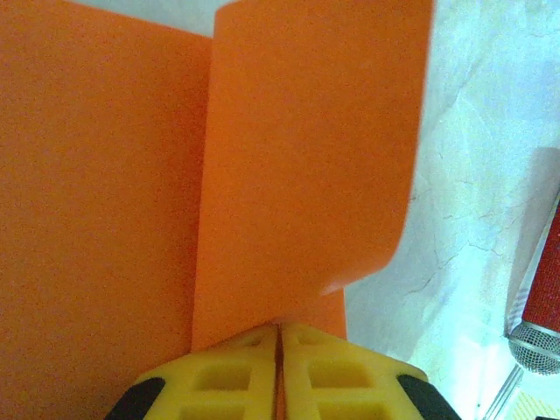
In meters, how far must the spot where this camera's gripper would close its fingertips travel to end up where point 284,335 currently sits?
0.01

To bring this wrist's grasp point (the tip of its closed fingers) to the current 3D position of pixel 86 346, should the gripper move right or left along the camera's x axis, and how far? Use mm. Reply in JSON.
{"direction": "left", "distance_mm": 34}

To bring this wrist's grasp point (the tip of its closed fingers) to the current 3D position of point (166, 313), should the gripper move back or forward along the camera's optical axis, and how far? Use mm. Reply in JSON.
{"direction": "back", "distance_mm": 24}

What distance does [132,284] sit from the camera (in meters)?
0.06

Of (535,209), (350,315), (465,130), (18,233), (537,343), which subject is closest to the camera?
(18,233)

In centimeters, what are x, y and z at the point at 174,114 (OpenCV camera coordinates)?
(-1.8, -1.7, 6.0)

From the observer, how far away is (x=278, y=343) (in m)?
0.08

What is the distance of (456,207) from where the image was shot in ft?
0.54

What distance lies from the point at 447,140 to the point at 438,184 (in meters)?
0.02

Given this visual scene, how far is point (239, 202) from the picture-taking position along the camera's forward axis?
70mm

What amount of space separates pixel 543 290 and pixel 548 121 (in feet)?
0.62

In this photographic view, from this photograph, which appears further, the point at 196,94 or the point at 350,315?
the point at 350,315

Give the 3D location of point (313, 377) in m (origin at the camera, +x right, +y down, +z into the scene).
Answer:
(0.008, 0.034, 0.070)

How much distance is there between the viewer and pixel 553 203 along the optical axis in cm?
35.5

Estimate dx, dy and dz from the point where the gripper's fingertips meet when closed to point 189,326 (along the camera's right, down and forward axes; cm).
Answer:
(-1.9, -1.0, -1.9)

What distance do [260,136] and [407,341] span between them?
141 millimetres

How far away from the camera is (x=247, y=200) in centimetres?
7.1

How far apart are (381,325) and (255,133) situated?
0.11 meters

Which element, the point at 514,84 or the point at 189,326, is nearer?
the point at 189,326

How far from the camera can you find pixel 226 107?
0.06m

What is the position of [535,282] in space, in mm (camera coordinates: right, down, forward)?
(274, 75, 358)

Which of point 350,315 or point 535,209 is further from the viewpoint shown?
point 535,209

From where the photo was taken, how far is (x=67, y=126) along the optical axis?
50mm

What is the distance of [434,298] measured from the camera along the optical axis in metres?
0.18

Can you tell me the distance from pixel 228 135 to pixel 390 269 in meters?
0.09

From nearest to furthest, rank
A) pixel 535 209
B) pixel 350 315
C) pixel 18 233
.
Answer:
1. pixel 18 233
2. pixel 350 315
3. pixel 535 209

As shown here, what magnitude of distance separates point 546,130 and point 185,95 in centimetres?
29.5
